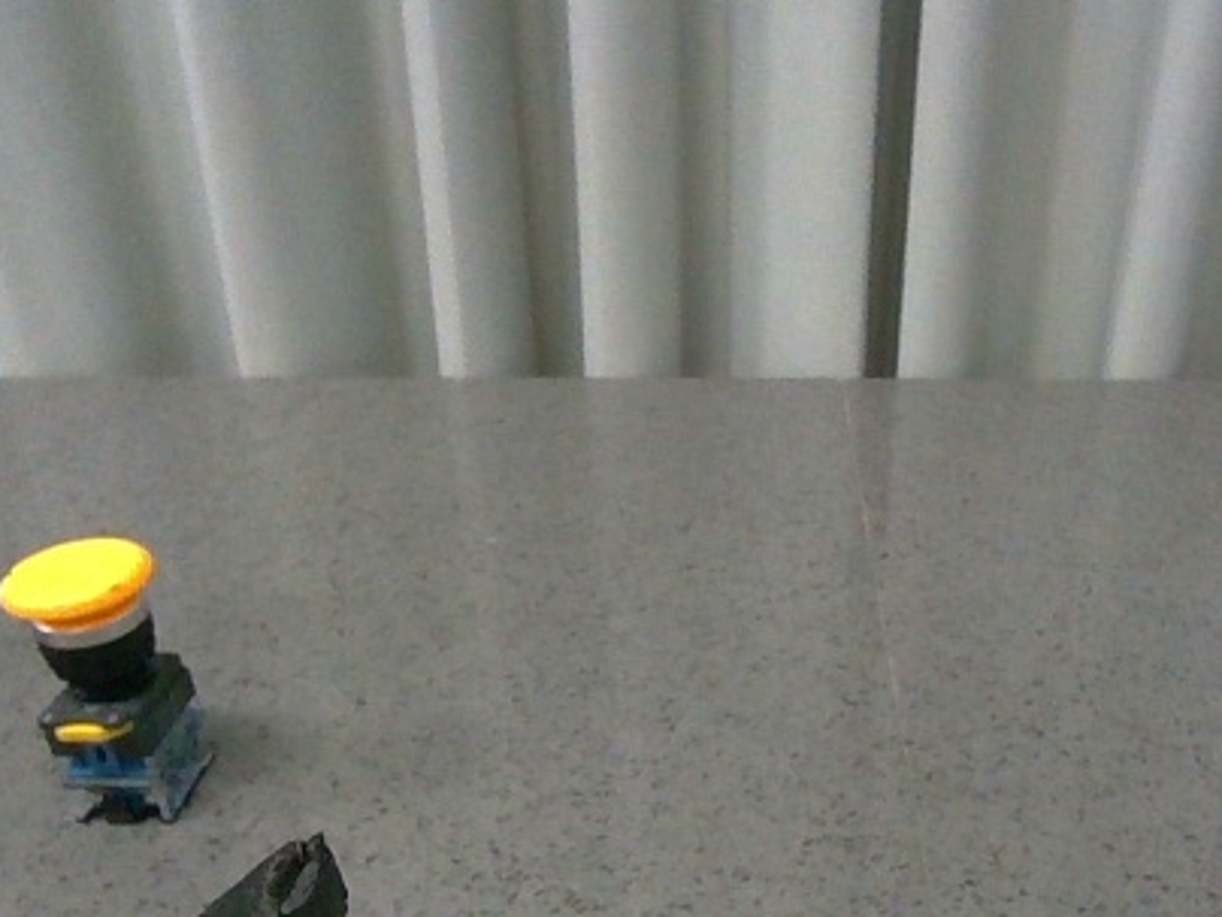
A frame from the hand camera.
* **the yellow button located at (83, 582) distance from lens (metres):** 0.317
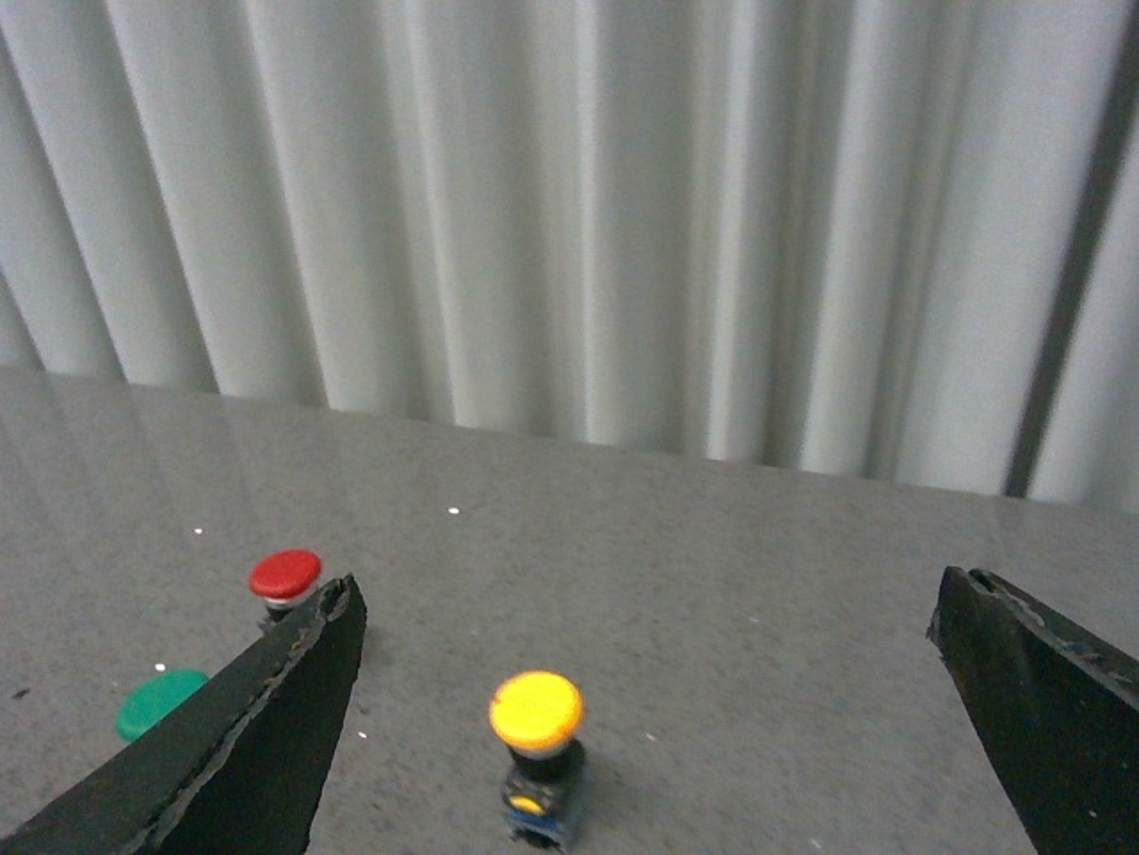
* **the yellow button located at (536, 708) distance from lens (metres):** 0.298
